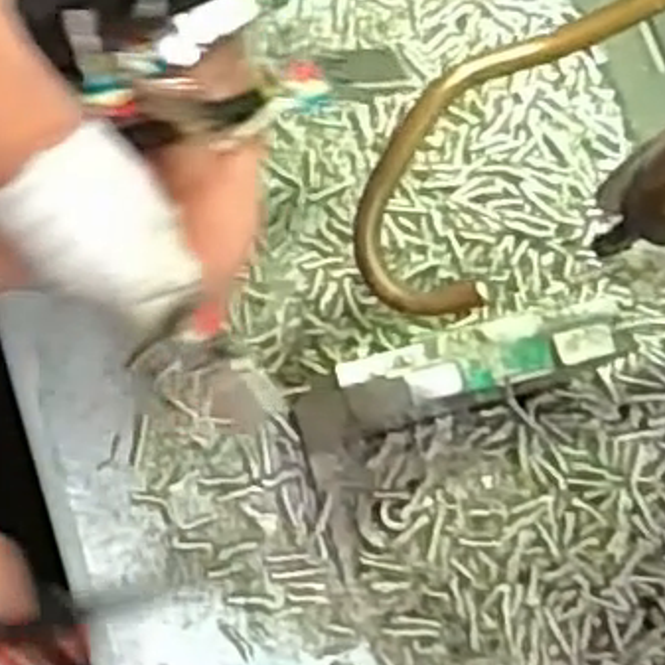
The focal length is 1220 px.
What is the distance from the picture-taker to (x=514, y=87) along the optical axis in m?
0.25

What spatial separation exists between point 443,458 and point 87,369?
0.220 feet

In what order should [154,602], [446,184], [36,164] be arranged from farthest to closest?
1. [446,184]
2. [154,602]
3. [36,164]

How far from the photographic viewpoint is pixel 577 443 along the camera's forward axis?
230 millimetres

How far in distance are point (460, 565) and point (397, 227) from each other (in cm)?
6.6

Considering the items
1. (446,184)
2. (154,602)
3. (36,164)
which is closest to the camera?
(36,164)

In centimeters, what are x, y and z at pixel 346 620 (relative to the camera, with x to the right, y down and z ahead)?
(0.2, 5.2, 22.1)

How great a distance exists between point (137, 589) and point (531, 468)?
74mm

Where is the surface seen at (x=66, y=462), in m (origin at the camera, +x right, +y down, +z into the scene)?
(-0.048, 0.024, 0.218)

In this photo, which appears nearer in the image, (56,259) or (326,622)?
(56,259)

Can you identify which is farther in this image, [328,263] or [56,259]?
[328,263]

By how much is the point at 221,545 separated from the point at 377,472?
31 mm

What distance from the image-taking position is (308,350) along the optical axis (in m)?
0.23

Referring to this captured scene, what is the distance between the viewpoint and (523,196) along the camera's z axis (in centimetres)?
24.7

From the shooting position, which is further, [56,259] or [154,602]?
[154,602]

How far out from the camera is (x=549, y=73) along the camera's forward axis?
0.26m

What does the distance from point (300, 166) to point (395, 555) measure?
0.254 feet

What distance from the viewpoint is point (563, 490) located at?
22.6 centimetres

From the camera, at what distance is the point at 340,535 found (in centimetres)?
22.4

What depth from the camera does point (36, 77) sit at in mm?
166

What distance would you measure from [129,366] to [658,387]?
3.96 inches

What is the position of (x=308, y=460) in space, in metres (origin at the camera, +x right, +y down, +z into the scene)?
(-0.005, 0.024, 0.228)

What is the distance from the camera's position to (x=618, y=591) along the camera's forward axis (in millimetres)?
228
